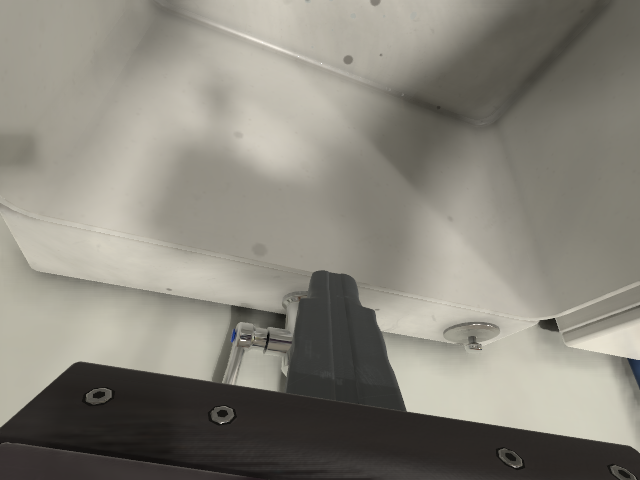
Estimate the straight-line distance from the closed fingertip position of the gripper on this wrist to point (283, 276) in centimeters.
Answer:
18.9

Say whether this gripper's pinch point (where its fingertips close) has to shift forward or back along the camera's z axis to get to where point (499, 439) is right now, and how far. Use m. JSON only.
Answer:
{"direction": "back", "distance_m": 0.114}

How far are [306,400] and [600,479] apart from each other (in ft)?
0.171

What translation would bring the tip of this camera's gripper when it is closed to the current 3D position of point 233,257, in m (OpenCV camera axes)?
(-0.084, -0.011, 0.157)

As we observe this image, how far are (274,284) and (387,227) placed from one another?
14.2 centimetres

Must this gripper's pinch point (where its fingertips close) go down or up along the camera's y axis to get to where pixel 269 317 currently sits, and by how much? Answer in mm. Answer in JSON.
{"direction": "down", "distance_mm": 66}

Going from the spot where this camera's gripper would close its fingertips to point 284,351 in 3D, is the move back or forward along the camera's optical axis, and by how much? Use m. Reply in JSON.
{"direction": "forward", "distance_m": 0.186}

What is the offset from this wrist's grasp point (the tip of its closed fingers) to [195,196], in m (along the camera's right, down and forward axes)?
(-0.123, -0.068, 0.170)

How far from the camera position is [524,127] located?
51.7cm

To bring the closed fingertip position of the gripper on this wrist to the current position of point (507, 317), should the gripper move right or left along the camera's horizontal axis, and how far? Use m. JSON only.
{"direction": "right", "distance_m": 0.214}

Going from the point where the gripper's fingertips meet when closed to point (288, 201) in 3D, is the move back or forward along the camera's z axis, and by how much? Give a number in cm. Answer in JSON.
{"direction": "forward", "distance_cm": 20.6}

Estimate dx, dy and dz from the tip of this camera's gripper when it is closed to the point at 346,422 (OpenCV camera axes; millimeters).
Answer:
(0, 6, -117)

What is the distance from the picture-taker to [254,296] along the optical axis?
1.345ft

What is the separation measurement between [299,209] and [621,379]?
61.7 centimetres

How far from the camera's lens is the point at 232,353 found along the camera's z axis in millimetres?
355

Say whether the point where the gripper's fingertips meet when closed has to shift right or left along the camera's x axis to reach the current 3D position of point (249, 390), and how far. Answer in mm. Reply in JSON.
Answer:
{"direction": "left", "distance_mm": 18}

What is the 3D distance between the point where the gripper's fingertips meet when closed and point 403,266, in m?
0.237

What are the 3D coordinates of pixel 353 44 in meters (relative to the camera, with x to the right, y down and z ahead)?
(0.044, -0.255, 0.487)

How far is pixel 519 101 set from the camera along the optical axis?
1.754ft

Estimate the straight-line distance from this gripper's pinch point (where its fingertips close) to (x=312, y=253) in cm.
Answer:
18.8
